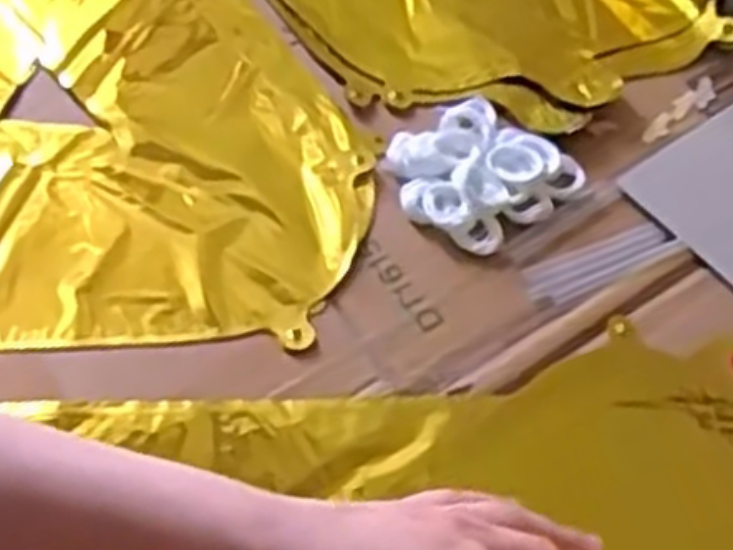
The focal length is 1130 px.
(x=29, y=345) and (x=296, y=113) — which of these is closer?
(x=29, y=345)

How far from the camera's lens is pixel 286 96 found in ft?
1.99

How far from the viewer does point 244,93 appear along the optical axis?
23.65 inches

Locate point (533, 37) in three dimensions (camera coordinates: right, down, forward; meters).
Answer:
(0.096, -0.138, 0.664)

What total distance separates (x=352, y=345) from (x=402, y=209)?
0.08 m

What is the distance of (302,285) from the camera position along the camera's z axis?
1.771 feet

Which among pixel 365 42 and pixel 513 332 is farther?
pixel 365 42

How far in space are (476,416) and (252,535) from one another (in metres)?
0.15

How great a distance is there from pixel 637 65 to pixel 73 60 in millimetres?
323

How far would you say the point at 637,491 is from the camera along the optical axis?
0.52 m

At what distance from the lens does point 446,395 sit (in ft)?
1.73

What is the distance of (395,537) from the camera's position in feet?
1.37

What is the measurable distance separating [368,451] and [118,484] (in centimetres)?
13.4

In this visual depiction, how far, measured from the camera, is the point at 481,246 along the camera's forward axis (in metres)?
0.57

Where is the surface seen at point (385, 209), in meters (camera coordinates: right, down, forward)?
(0.009, -0.033, 0.575)

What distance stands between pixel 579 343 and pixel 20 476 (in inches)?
10.87

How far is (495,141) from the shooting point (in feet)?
1.97

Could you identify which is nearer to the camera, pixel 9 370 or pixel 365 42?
pixel 9 370

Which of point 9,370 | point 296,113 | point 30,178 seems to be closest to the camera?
point 9,370

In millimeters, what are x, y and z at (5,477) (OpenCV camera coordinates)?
(-125, 71, 389)

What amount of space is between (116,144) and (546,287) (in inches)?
8.84

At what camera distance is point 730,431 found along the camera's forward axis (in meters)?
0.55

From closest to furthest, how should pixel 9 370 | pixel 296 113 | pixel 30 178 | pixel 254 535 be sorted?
pixel 254 535, pixel 9 370, pixel 30 178, pixel 296 113
